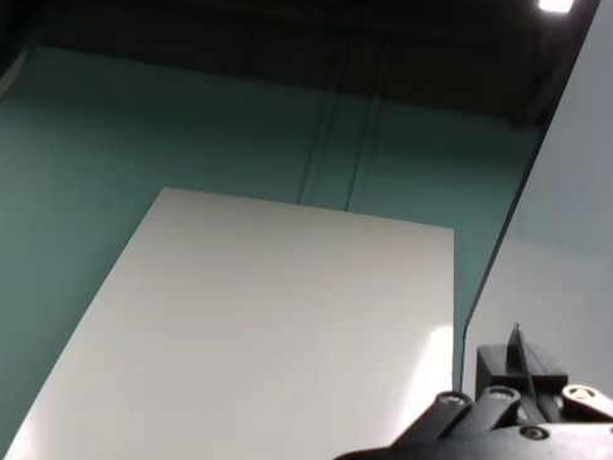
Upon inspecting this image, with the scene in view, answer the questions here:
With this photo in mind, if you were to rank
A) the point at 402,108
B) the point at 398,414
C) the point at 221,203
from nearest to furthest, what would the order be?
the point at 398,414, the point at 221,203, the point at 402,108

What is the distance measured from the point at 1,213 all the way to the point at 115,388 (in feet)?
2.398

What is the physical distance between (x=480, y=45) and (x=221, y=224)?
4.203 feet

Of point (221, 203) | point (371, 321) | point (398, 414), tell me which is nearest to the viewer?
point (398, 414)

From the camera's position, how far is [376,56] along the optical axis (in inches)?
73.56

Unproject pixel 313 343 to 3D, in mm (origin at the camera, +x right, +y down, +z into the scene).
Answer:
(17, 258, 1109)

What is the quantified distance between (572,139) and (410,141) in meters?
1.229

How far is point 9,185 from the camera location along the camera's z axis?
1.474 m

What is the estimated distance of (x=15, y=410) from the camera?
111.7 centimetres

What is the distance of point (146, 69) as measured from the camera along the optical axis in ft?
5.889

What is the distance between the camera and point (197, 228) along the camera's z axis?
1312 mm

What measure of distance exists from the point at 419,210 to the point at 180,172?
74.2cm

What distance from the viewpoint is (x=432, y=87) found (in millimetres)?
1786

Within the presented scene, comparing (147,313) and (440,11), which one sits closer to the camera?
(147,313)

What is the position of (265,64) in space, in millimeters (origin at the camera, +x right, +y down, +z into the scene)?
(-152, -617, 1831)

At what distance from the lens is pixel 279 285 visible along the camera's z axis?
1.207m

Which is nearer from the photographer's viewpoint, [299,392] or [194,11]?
[299,392]

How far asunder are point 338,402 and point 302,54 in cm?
133.3

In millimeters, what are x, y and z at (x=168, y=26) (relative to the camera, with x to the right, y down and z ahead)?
(-543, -800, 1936)

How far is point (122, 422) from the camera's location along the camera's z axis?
97.9 centimetres

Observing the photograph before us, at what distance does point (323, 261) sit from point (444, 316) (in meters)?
0.325

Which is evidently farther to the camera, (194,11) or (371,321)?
(194,11)

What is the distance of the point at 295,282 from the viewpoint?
1.214 meters
